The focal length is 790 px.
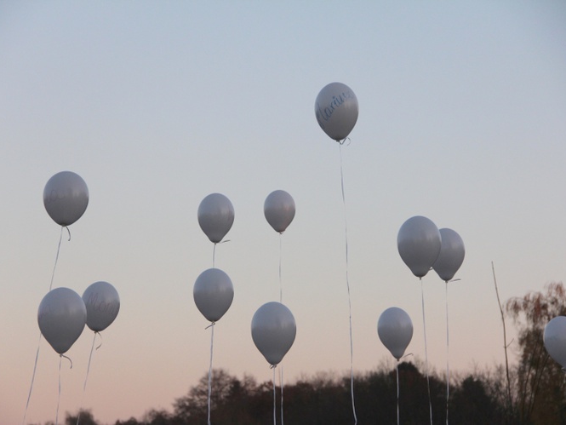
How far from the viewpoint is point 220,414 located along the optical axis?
1179 inches

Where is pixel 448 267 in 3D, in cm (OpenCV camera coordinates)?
(274, 92, 1303)

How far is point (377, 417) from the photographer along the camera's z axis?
93.1ft

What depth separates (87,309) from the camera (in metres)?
13.1

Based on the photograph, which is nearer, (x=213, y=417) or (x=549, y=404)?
(x=549, y=404)

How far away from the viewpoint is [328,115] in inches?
473

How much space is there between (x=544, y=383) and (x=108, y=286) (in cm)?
1293

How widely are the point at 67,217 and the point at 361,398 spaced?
19.7 meters

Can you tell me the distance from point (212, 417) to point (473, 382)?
9796mm

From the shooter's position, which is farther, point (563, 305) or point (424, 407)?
point (424, 407)

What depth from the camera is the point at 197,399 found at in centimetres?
3093

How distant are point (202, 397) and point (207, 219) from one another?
18.9 meters

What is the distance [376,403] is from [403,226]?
18.5 meters

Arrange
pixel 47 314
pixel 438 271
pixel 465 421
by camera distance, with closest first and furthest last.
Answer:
1. pixel 47 314
2. pixel 438 271
3. pixel 465 421

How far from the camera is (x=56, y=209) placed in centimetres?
1201

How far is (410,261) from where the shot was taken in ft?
38.5

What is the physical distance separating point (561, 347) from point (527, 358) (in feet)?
34.0

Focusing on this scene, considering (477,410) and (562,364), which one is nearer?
(562,364)

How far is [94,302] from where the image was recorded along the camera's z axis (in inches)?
515

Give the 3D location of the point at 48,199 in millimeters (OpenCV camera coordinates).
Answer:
(-3580, -195, 12029)

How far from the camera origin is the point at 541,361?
2135cm

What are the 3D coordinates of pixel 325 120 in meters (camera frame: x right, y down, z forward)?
(0.65, -1.41, 12.07)

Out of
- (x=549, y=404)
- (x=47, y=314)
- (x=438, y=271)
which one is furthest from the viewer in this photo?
(x=549, y=404)
